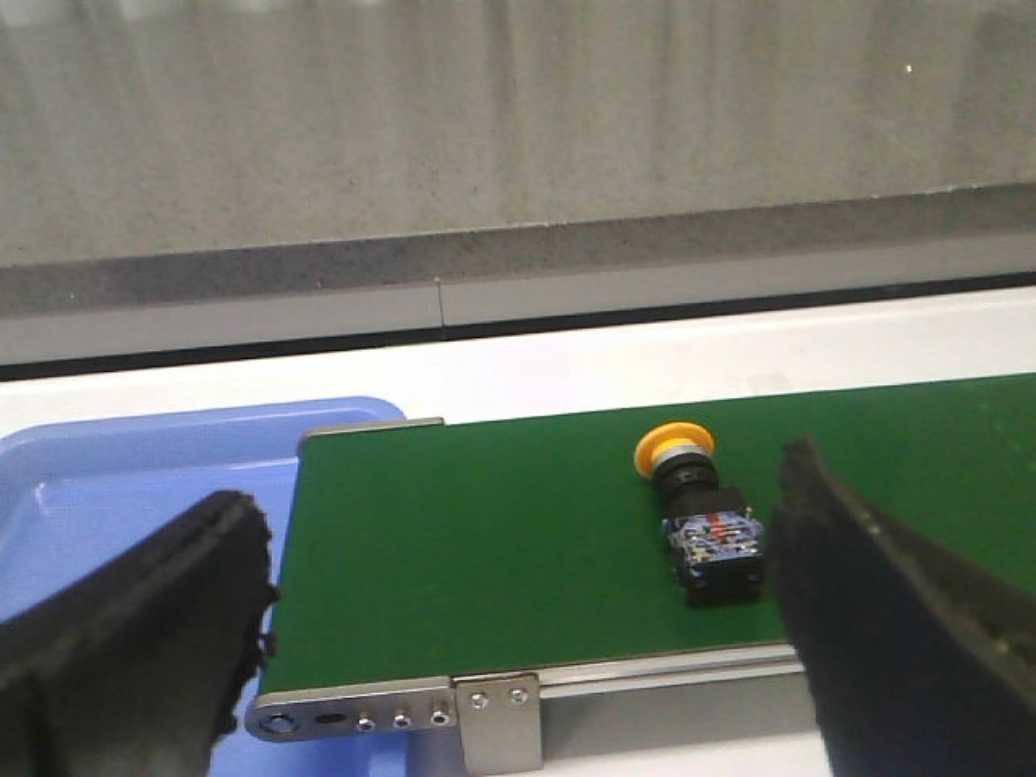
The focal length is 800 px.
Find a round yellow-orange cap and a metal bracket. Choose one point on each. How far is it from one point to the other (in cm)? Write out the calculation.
Round yellow-orange cap: pixel (682, 433), depth: about 39.1 cm
Metal bracket: pixel (497, 704), depth: about 32.5 cm
Difference in the image plane: about 13.6 cm
Depth difference = 39.1 - 32.5 = 6.6 cm
Total distance = sqrt(difference in the image plane^2 + depth difference^2) = sqrt(13.6^2 + 6.6^2) = 15.1 cm
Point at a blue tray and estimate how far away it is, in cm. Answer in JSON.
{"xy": [88, 486], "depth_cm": 48.9}
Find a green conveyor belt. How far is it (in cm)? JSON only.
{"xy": [497, 546], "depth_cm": 36.5}
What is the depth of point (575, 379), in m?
0.571
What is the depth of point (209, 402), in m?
0.556
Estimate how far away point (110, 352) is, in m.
0.580
